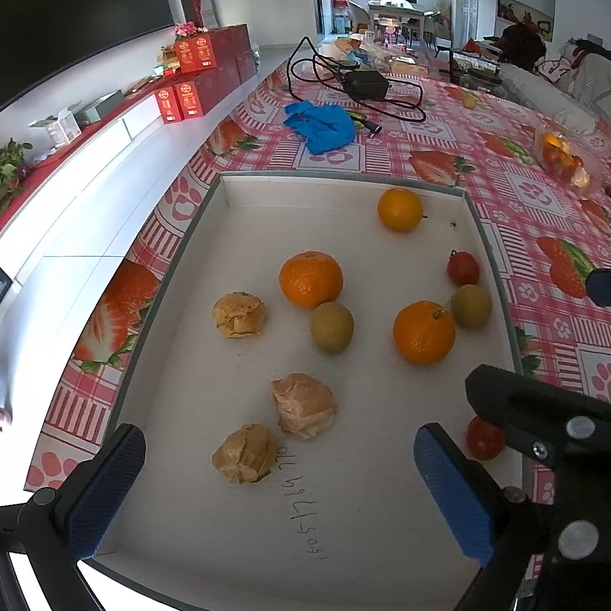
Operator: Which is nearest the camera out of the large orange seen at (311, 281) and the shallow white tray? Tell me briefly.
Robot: The shallow white tray is closest.
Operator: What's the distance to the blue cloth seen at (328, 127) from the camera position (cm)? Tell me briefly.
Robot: Looks like 33.0 cm.
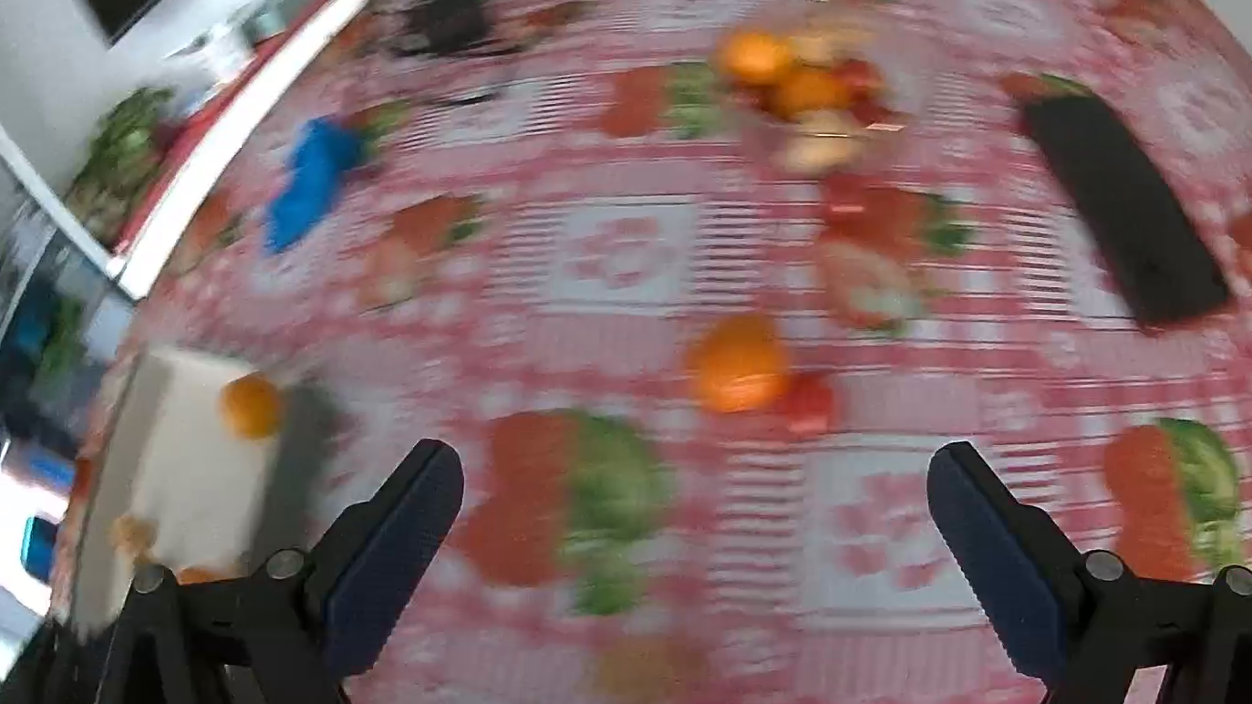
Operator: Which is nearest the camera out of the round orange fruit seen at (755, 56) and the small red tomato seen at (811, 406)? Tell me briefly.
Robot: The small red tomato is closest.
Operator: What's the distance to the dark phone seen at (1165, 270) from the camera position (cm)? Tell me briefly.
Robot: Looks like 20.2 cm.
